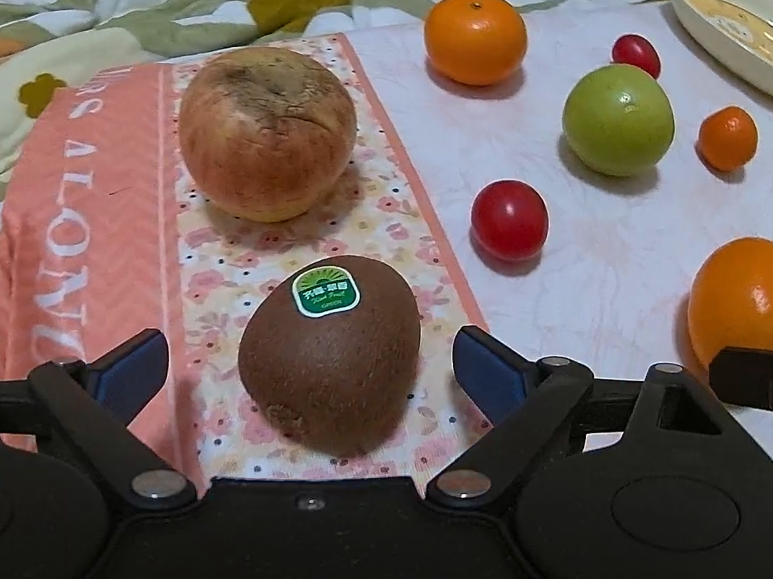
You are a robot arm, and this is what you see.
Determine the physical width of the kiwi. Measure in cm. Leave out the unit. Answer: 5.3
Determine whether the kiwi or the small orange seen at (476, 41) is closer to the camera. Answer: kiwi
